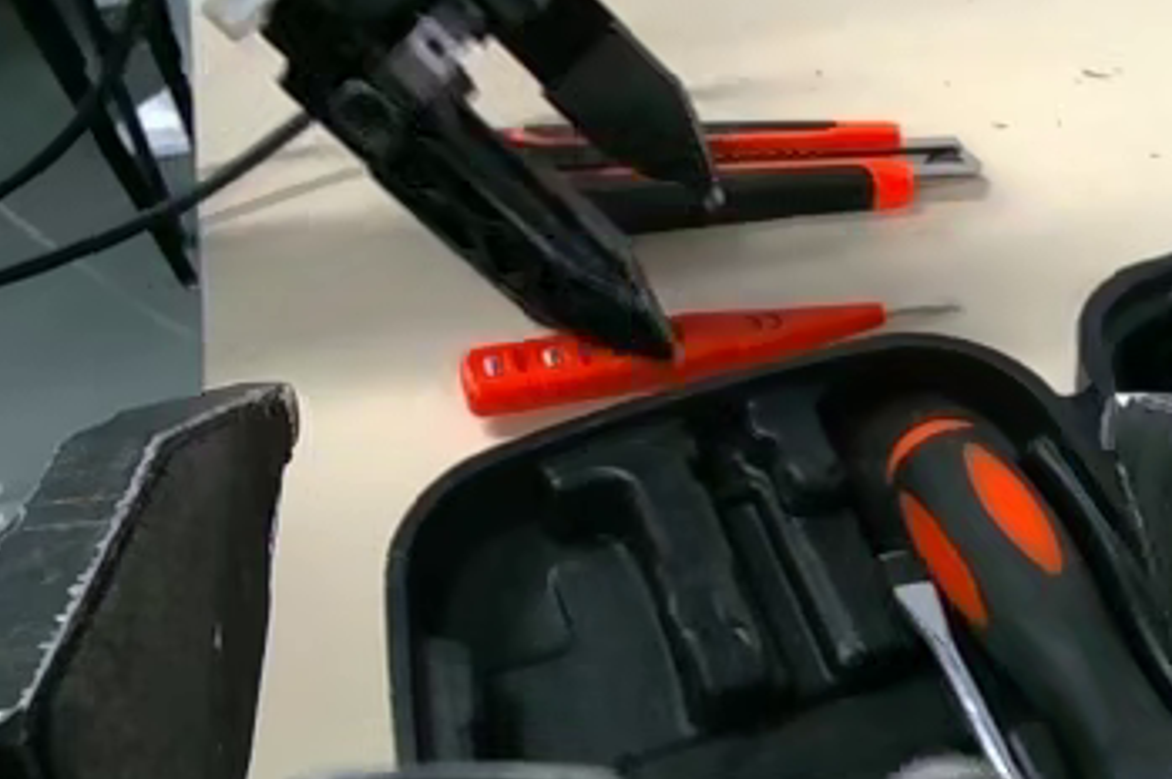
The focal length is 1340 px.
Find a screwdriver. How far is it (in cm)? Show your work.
Position in the image: (515, 377)
Endpoints: (461, 385), (956, 307)
Span in pixels = sqrt((956 - 461)^2 + (385 - 307)^2) = 501 px
Real span ≈ 11.7 cm
Distance from the camera = focal length * real span / span in pixels = 1340 * 11.7 / 501 = 31.3 cm
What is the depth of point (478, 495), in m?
0.26
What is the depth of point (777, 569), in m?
0.25
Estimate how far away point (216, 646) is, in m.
0.08
